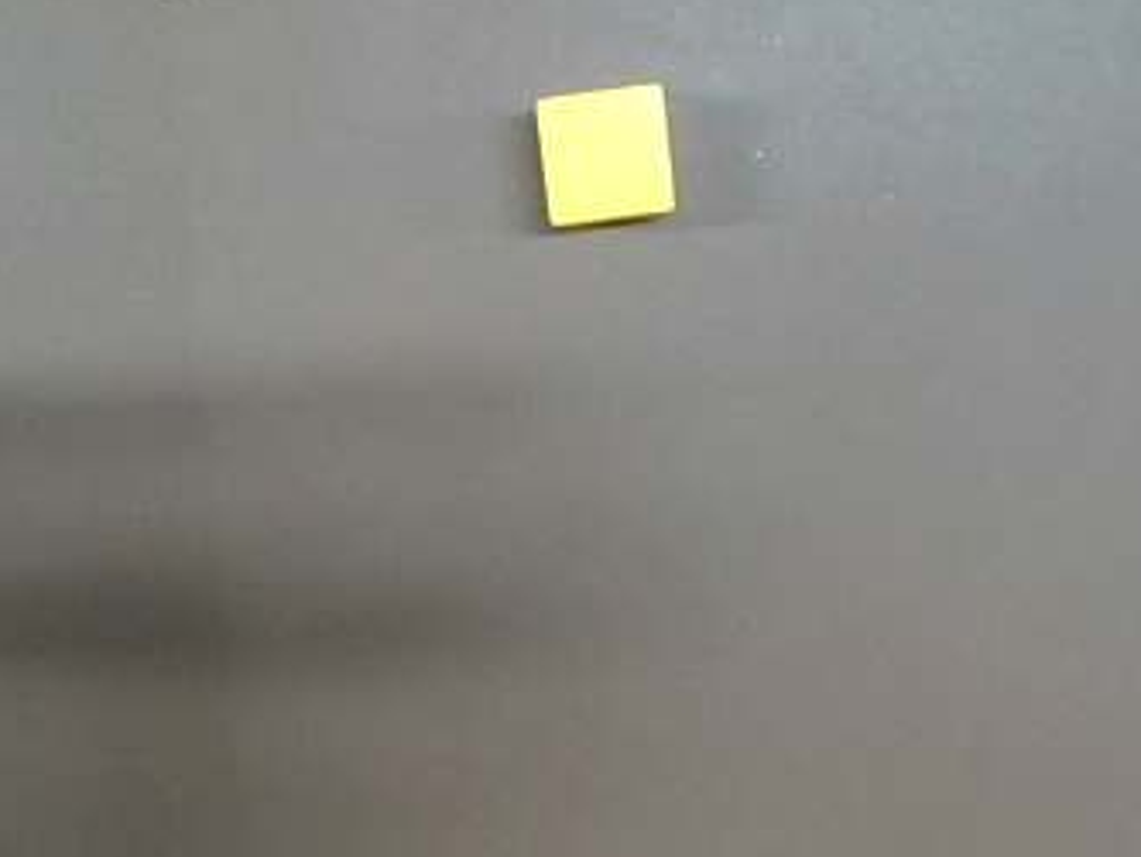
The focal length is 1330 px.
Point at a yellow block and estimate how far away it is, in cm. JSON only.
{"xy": [604, 155], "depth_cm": 52.5}
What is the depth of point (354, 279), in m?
0.586
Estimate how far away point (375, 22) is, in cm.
55.6
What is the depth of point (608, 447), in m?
0.598
